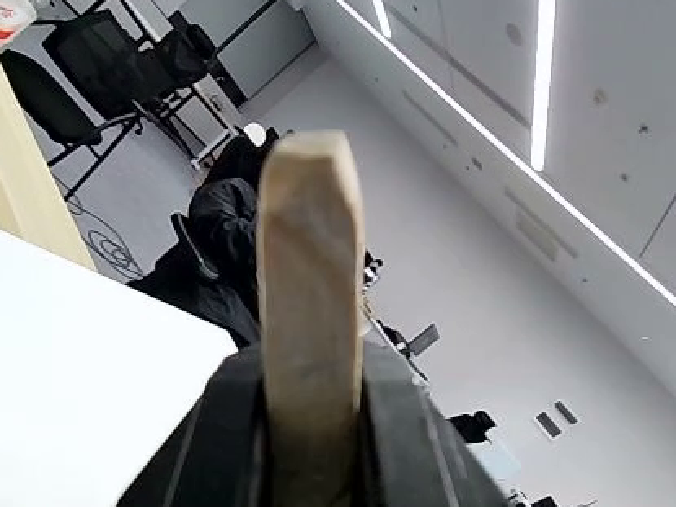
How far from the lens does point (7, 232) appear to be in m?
0.433

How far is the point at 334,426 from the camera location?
0.066m

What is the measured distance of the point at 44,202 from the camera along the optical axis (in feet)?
1.878

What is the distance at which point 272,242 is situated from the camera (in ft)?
0.198

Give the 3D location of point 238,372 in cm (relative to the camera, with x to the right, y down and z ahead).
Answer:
(-1.6, 1.9, 7.6)

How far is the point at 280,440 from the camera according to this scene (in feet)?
0.219

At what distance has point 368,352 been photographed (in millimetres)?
82

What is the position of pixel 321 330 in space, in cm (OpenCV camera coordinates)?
(-0.2, 1.0, 6.3)

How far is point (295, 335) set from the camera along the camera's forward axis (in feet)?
0.207

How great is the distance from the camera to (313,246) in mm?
61

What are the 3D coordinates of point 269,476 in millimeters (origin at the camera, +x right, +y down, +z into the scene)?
(-10, 31, 66)

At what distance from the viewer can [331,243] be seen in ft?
0.200
